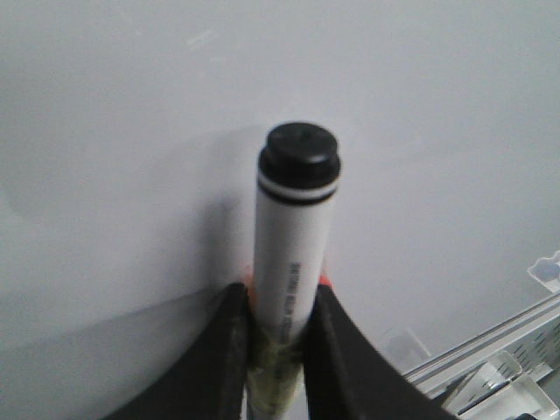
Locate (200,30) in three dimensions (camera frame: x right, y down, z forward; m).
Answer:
(-0.013, -0.026, 0.070)

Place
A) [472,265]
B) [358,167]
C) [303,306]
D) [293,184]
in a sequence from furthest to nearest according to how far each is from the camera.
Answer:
[472,265] → [358,167] → [303,306] → [293,184]

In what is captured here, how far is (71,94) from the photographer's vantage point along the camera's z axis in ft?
0.218

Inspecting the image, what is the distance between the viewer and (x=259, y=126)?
0.290 ft

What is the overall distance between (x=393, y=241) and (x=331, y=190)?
0.282ft

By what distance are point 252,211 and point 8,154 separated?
52mm

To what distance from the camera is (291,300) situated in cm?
9.1

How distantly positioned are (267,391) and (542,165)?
5.58 inches

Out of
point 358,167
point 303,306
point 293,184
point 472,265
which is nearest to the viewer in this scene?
point 293,184

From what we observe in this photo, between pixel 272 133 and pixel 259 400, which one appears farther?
pixel 259 400

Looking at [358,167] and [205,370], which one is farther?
[358,167]

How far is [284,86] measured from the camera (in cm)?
8.6

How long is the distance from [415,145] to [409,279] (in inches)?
3.20

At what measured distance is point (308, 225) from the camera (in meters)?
0.078

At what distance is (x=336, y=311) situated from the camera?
0.317 ft

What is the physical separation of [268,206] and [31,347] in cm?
6.4

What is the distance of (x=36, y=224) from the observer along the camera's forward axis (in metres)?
0.077

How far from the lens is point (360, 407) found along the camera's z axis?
64mm

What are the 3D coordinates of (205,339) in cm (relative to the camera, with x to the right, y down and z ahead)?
(-1.5, 2.8, 8.4)

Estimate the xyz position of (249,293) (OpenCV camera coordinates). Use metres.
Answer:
(-0.008, 0.025, 0.105)

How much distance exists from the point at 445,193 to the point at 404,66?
2.55 inches

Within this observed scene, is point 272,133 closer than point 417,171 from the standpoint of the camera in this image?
Yes

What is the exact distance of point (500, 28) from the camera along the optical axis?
0.108 metres
